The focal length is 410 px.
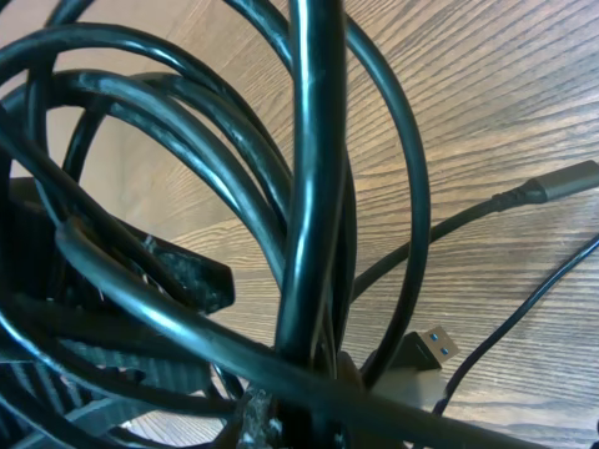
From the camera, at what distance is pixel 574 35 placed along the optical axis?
0.21 meters

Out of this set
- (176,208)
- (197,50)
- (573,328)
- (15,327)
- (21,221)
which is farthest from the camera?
(176,208)

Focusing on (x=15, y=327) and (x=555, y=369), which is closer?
(x=15, y=327)

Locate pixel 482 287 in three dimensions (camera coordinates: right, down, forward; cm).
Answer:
(11.8, 4.0, 25.4)

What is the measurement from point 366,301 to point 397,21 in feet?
0.74

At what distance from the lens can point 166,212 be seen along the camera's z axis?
73.4cm

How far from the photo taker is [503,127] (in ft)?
0.80

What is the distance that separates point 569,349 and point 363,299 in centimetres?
15.7

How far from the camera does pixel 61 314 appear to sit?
0.10 m

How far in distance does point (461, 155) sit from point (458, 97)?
40mm

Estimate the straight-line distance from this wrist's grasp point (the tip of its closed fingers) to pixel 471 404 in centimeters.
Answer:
21.2

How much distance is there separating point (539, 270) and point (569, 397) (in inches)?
2.76

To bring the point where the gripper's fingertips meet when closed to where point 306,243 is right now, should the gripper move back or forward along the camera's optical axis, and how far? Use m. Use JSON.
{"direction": "back", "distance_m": 0.032}

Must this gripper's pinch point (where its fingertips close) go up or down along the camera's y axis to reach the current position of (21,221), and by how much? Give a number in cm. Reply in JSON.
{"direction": "up", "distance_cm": 3.5}

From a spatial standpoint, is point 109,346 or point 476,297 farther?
point 476,297

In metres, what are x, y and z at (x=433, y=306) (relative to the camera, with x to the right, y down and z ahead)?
(0.095, 0.058, 0.282)

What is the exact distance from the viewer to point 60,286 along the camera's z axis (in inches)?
5.38

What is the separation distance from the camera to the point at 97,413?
0.371 feet

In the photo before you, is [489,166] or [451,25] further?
[451,25]

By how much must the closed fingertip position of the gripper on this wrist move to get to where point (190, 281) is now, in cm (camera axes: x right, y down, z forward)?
(-4.0, -1.6, 3.7)

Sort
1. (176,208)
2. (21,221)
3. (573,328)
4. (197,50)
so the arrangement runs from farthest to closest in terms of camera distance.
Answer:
(176,208) → (197,50) → (573,328) → (21,221)

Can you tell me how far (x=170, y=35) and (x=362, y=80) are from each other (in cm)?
53.3

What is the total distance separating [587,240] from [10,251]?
0.25 metres

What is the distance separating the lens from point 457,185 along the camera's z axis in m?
0.27

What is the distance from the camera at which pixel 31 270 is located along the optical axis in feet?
0.43

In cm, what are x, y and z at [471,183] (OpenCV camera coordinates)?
(11.3, -2.7, 26.0)

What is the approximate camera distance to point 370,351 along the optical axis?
1.086 ft
